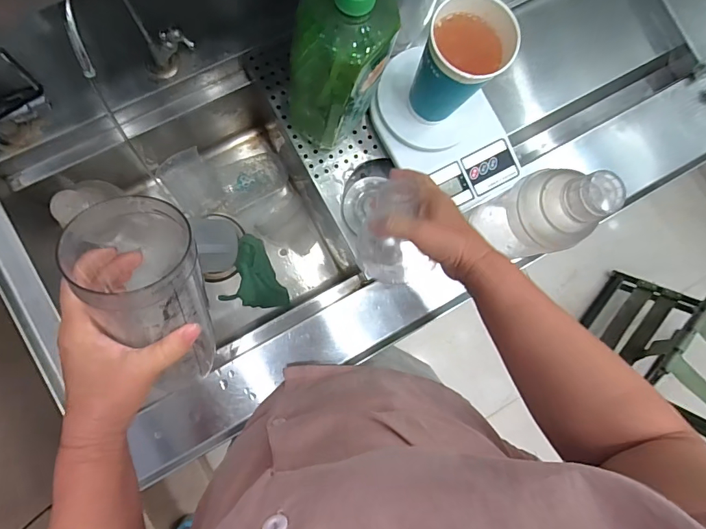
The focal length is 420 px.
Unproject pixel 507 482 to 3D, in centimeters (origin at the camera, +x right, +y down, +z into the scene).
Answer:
(6.9, 9.8, 19.3)

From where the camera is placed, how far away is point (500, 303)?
1.253 feet

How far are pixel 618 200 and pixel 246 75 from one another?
1.606 ft

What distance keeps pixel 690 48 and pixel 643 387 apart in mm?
622

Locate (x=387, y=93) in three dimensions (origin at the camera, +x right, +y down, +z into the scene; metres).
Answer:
(0.043, -0.217, 0.538)

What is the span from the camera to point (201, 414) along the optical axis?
1.616 ft

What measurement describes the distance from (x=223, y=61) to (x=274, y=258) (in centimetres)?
31.0

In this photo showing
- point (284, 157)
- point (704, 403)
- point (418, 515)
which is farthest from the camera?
point (704, 403)

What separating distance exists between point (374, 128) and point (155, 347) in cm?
39.9

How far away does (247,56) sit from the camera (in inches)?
22.17

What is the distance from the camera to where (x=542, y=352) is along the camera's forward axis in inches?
14.15

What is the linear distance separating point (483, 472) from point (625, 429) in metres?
0.17

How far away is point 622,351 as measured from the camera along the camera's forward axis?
4.256ft

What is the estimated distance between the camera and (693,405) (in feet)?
3.39

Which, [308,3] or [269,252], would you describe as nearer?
[308,3]

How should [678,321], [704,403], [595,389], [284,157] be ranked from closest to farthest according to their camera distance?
[595,389] < [284,157] < [704,403] < [678,321]

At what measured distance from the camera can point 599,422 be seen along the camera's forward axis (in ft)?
1.07

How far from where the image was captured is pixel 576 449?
338 mm

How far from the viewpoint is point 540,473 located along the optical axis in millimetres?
193

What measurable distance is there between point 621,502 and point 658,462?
170mm

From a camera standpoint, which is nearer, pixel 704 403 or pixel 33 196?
pixel 33 196

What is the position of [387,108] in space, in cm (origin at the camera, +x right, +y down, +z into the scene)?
(4.3, -19.8, 53.8)

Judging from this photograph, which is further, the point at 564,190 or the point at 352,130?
the point at 352,130
